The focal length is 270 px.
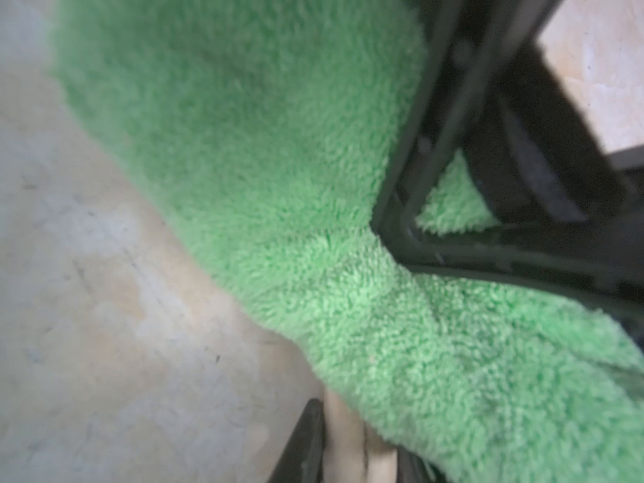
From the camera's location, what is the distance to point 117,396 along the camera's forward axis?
0.082 meters

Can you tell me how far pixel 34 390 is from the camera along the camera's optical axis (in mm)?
77

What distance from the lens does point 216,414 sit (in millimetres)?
86

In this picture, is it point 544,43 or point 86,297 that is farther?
point 544,43

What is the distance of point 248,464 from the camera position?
0.282ft

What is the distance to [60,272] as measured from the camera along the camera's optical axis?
0.082 m

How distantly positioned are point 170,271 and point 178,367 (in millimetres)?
28

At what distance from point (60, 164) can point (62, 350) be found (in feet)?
0.160

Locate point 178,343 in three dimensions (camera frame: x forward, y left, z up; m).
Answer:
(0.087, 0.043, -0.030)

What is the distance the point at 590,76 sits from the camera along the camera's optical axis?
159 millimetres

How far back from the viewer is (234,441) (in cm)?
8.6

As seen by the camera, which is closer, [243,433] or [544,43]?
[243,433]

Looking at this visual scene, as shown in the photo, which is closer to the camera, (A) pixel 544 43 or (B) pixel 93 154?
(B) pixel 93 154

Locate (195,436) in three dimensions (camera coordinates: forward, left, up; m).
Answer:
(0.084, 0.038, -0.056)

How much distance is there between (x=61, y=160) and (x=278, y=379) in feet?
0.290

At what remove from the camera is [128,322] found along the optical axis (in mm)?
85

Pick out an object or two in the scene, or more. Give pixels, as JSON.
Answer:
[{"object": "rag", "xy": [290, 167]}]

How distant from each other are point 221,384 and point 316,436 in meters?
0.034
